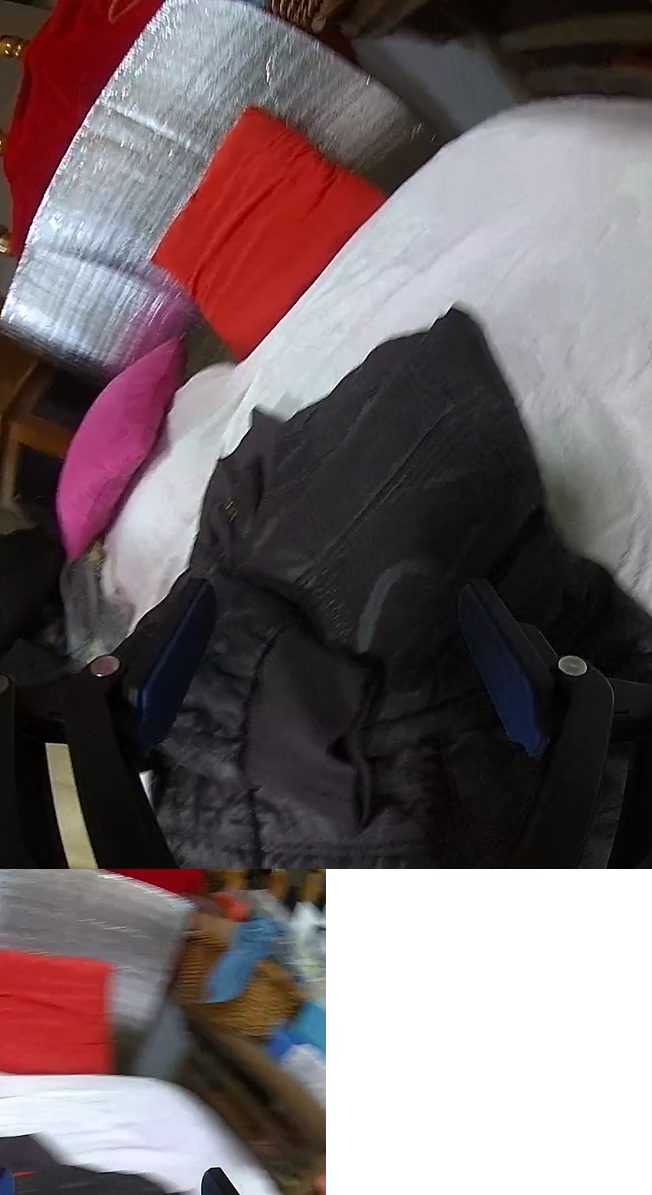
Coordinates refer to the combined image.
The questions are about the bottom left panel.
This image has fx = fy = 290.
### Depth ordering question: the silver padded panel at pixel (37, 905) in front of pixel (135, 995) relative to the camera?
Yes.

### Estimate the distance from the camera to the red cushion at pixel (47, 1012). No need to be exact. Spell it out.
Eighty-two centimetres.

### What distance is the wicker basket at pixel (247, 998) from the camera at? No need to be exact. Spell it out.
Seventy-nine centimetres.

